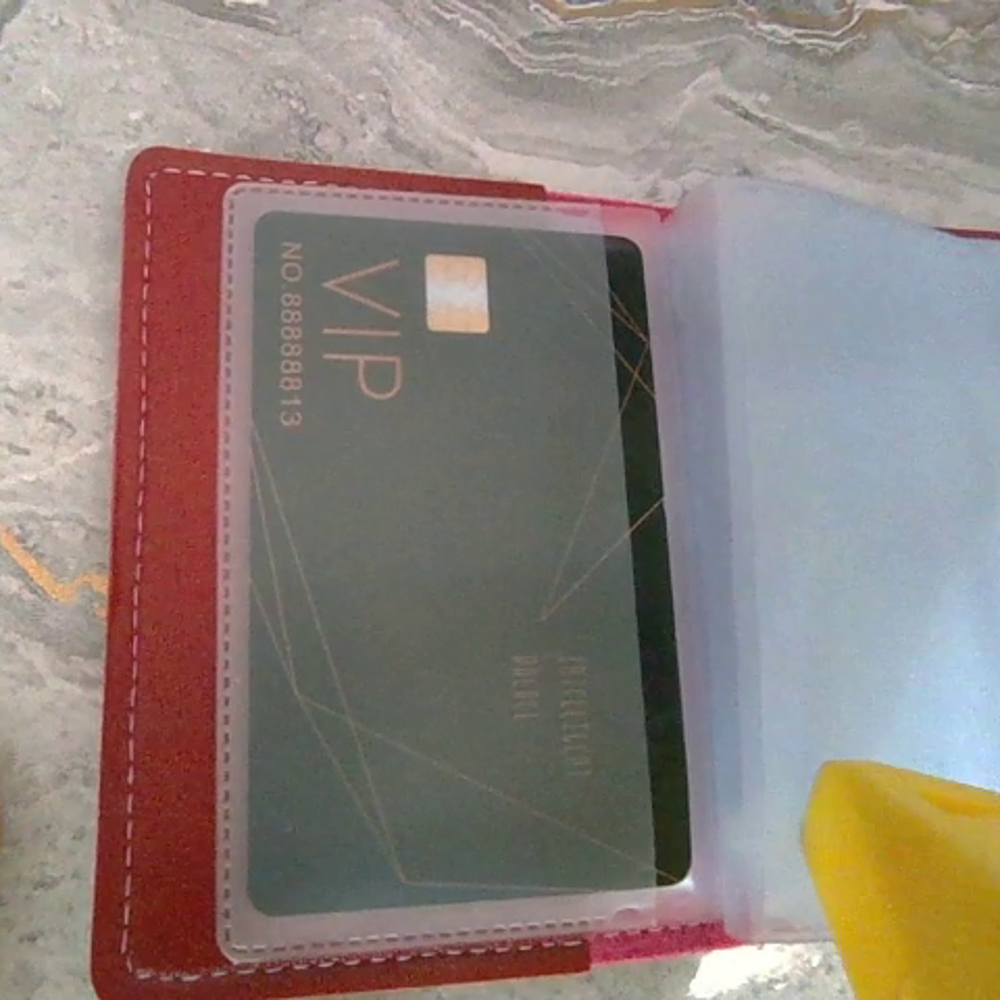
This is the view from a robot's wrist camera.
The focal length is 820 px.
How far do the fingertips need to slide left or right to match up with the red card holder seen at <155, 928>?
2.7cm left
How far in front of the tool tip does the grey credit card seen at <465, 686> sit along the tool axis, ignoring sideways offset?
about 1.1cm
